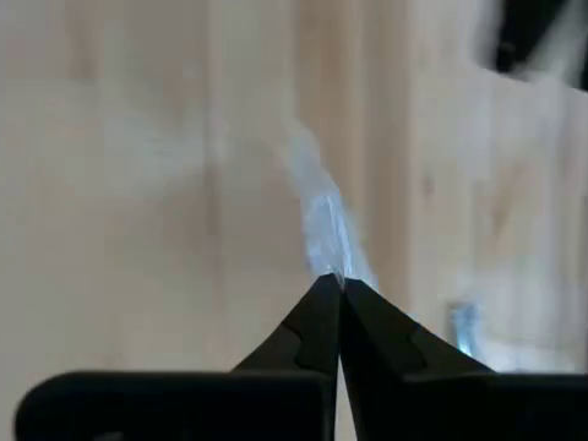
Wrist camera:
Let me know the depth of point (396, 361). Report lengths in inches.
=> 2.4 in or so.
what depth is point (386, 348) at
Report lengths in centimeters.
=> The depth is 6.6 cm.
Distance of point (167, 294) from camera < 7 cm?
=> no
